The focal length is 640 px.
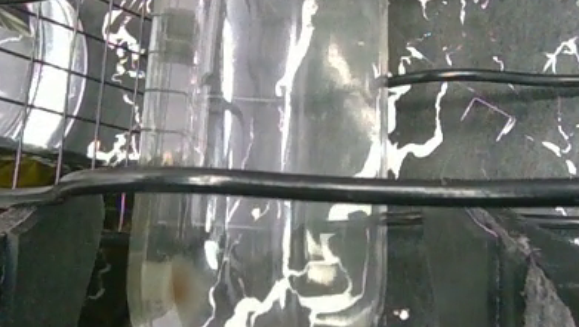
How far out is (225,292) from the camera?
0.471 feet

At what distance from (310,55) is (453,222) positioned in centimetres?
5.7

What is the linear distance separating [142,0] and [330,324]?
174 mm

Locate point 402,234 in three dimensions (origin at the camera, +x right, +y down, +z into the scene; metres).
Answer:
(0.033, 0.021, 0.191)

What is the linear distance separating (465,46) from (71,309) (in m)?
0.129

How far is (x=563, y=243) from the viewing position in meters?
0.105

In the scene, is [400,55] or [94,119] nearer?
[400,55]

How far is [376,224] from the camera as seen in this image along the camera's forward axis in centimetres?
15.5

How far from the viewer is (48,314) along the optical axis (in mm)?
121

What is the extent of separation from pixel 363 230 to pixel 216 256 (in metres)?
0.034

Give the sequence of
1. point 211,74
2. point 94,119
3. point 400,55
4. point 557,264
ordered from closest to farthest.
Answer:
point 557,264 → point 211,74 → point 400,55 → point 94,119

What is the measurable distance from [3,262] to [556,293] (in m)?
0.081

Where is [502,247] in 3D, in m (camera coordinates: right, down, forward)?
(0.034, 0.013, 0.102)

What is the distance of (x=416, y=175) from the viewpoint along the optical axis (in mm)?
191

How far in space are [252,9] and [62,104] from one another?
147 millimetres

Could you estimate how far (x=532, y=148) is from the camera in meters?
0.175

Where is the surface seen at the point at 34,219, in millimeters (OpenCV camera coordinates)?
(-45, 10, 115)

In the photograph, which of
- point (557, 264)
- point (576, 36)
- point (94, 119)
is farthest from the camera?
point (94, 119)

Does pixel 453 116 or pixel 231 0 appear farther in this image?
pixel 453 116

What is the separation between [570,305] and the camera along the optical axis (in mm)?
78

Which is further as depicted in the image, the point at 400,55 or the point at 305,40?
the point at 400,55

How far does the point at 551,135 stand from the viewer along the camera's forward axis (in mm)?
173

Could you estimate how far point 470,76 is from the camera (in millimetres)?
185
